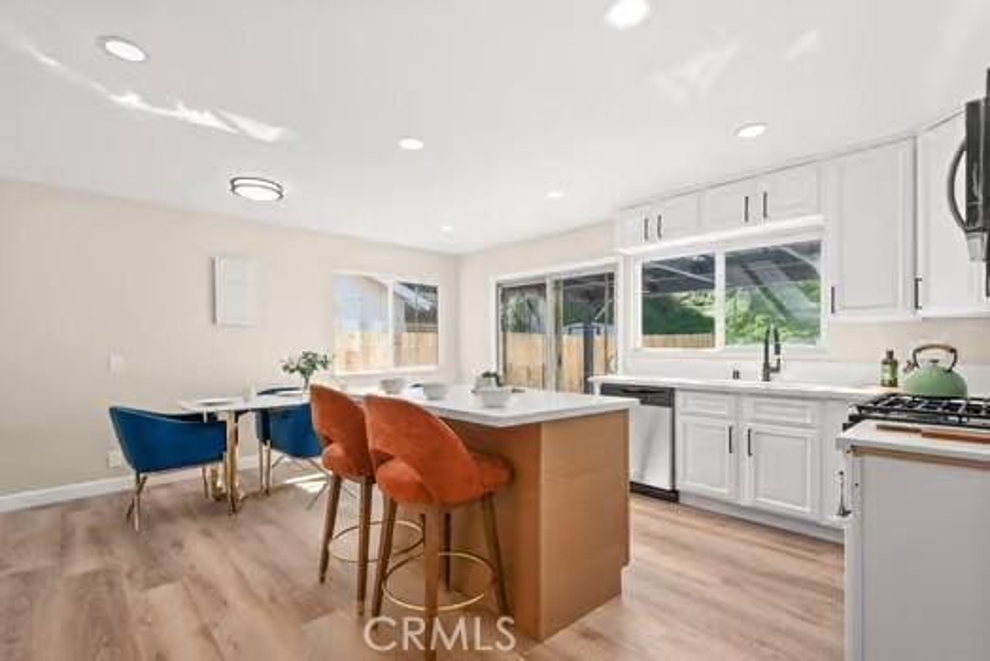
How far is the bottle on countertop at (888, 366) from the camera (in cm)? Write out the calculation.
Edges: (890, 349), (889, 388)
Actual size ≈ 23.5 cm
Size in pixels = √((890 - 889)² + (388 - 349)²) = 39 px
Focal length ≈ 490 px
Depth = focal length × actual size / size in pixels = 490 × 23.5 / 39 = 295.3 cm
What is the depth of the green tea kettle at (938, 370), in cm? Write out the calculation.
Edges: (901, 385), (967, 385)
Actual size ≈ 28.5 cm
Size in pixels = 967 - 901 = 66 px
Depth = focal length × actual size / size in pixels = 490 × 28.5 / 66 = 211.6 cm
